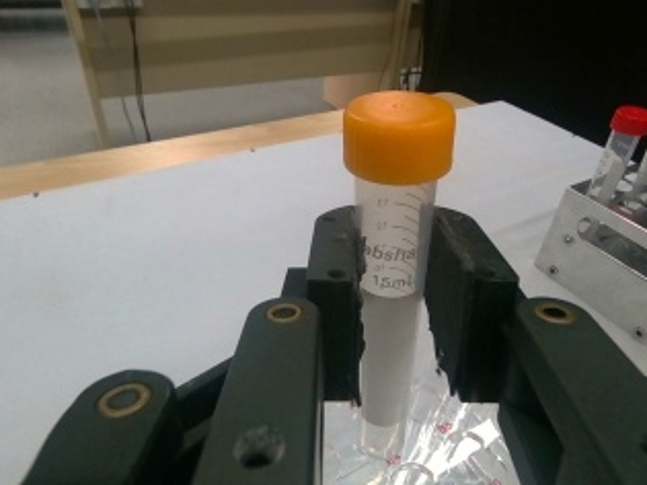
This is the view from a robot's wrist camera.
how far between the metal rack @ (629, 270) and the orange cap @ (399, 136)
(Unit: millimeters)

~289mm

Which is the more distant of the metal rack @ (629, 270) and the orange cap @ (399, 136)?

the metal rack

The orange cap @ (399, 136): how wide (millimeters)?

~19mm

